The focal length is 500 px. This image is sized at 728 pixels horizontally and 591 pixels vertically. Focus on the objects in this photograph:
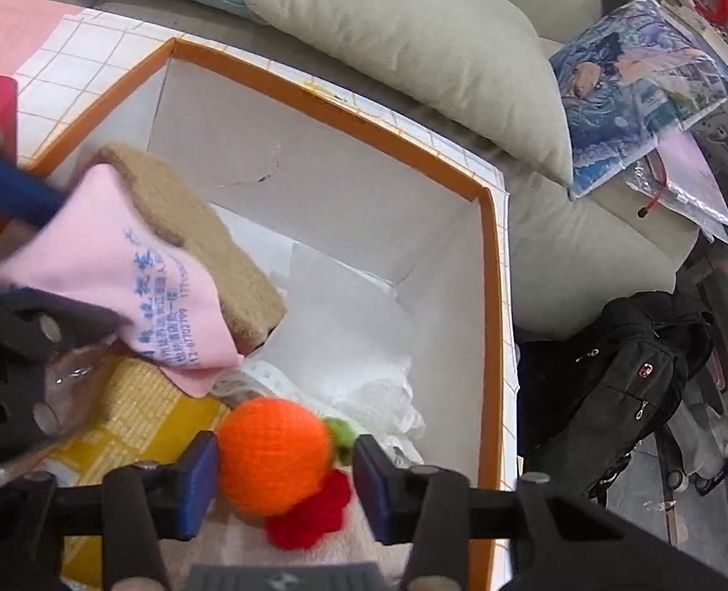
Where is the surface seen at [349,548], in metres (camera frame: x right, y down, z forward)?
(-0.003, 0.089, 0.162)

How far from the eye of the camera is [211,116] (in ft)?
0.927

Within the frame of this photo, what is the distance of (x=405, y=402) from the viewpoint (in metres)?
0.211

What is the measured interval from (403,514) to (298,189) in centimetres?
25.8

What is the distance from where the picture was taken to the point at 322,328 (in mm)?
221

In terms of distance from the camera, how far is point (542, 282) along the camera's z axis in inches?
30.36

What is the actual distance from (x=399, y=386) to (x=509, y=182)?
52.5 cm

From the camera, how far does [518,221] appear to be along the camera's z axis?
2.299 feet

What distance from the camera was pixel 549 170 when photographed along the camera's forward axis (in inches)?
23.94

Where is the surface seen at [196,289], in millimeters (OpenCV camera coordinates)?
(-62, -2, 180)

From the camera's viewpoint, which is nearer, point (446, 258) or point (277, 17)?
point (446, 258)

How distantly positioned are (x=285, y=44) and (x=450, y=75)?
7.47 inches

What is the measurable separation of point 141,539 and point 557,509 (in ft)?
0.232

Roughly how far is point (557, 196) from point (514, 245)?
9.8 cm

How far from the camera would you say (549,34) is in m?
1.120

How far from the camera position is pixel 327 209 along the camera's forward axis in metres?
0.329

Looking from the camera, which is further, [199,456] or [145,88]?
[145,88]

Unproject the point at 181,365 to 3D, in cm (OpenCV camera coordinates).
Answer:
(-6.6, 2.5, 17.3)

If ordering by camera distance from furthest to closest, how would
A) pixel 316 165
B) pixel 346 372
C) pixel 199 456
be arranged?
pixel 316 165
pixel 346 372
pixel 199 456

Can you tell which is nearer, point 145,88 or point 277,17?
point 145,88

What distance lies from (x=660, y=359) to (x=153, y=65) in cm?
79.7

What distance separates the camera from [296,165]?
1.004ft

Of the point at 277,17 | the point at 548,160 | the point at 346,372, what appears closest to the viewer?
the point at 346,372
